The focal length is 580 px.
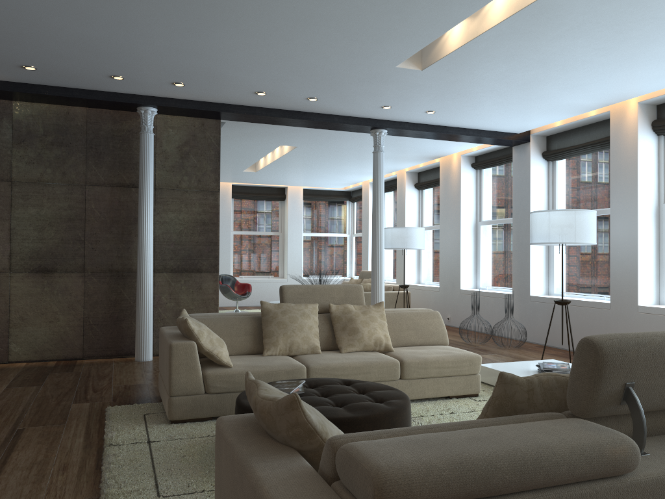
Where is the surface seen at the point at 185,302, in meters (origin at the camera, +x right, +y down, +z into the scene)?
(-1.79, 0.64, 7.00)

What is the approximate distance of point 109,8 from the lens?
422 cm

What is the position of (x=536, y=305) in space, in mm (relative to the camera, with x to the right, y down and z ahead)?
(2889, 785, 8147)

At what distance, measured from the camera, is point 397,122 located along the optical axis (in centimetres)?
757

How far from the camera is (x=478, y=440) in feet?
4.97

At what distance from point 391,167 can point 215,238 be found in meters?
5.16

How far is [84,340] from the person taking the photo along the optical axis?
260 inches

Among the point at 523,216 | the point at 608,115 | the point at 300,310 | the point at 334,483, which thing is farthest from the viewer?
the point at 523,216

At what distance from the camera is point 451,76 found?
5731 millimetres

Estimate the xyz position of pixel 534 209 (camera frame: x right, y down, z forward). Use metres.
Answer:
(2.93, -0.58, 8.33)

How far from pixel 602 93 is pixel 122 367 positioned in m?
5.97

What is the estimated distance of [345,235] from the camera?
15.4m

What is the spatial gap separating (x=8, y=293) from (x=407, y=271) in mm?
7559

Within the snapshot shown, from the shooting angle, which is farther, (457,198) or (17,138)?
(457,198)

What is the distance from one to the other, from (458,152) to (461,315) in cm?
283

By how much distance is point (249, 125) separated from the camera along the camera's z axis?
25.8ft

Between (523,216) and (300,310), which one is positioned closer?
(300,310)

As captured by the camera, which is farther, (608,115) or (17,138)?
(608,115)

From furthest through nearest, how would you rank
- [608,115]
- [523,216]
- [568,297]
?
[523,216] → [568,297] → [608,115]

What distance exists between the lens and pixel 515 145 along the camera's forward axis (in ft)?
28.3

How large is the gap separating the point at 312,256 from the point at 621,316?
920 centimetres

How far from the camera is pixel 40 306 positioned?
21.2ft

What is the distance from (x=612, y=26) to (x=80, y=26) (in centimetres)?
416
